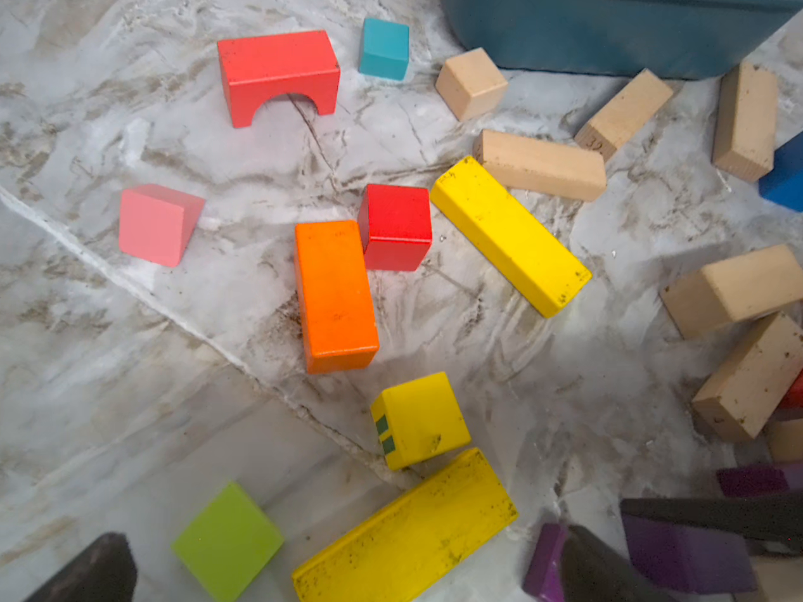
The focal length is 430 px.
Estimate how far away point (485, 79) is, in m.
0.244
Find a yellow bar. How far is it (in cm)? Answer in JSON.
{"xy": [403, 550], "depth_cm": 15.9}
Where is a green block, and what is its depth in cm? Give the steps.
Position in the image: (229, 544)
Edge pixels: (198, 514), (259, 574)
Apparent size = sqrt((259 - 198)^2 + (574 - 514)^2) = 86 px
True size: about 3.0 cm
Depth = focal length * true size / apparent size = 430 * 3.0 / 86 = 15.0 cm
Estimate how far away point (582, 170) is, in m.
0.238
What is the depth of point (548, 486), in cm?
19.1
